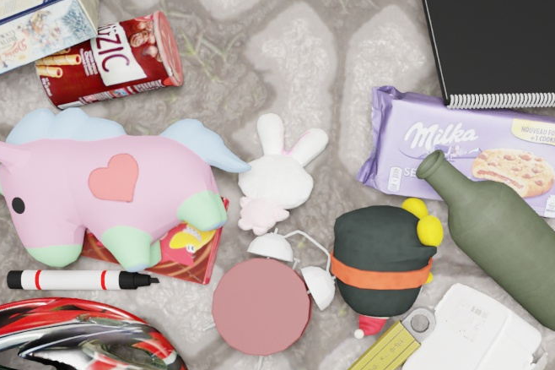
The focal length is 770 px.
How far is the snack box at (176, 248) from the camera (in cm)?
76.2
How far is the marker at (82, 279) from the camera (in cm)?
76.1
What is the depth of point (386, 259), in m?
0.681
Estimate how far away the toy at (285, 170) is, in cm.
75.5
